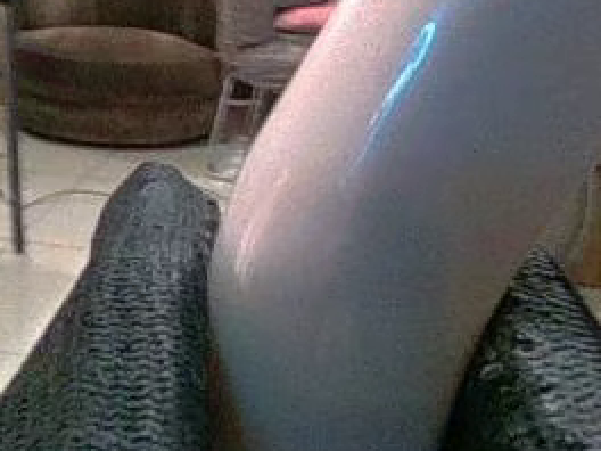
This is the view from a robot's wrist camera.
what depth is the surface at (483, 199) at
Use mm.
68 millimeters
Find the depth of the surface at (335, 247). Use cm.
6.8 centimeters
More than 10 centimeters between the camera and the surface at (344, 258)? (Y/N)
N
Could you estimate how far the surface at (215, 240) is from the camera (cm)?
8.3 centimeters
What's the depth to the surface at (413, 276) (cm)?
6.7 centimeters
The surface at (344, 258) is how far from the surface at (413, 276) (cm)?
0.5 centimeters
